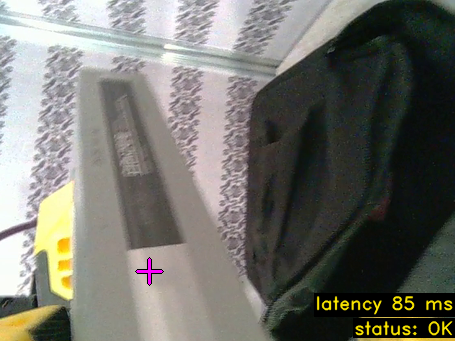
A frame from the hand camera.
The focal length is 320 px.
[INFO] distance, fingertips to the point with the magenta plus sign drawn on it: 31 millimetres
